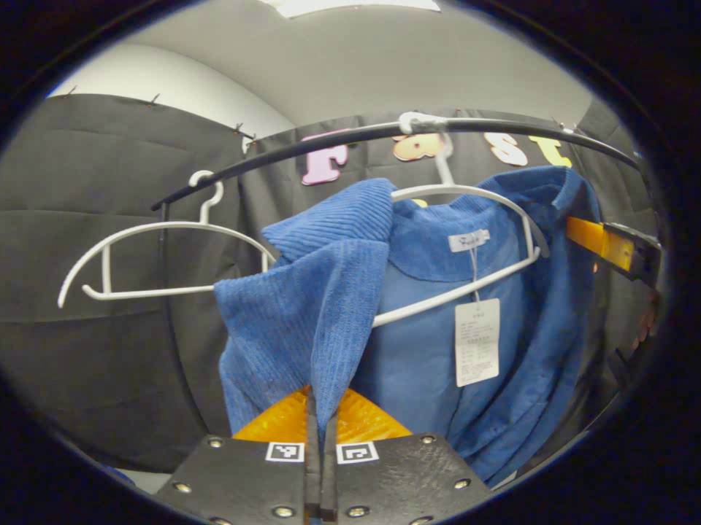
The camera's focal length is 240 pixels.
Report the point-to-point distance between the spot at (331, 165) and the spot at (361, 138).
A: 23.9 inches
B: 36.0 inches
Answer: B
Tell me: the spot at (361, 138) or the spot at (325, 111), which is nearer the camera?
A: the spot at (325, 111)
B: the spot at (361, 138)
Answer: B
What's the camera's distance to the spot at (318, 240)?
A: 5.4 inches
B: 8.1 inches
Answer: A
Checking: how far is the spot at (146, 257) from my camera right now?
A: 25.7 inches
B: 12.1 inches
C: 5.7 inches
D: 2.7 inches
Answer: A
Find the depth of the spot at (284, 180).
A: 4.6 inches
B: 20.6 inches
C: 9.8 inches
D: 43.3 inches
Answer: D
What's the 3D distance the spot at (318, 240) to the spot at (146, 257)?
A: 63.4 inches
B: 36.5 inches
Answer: B
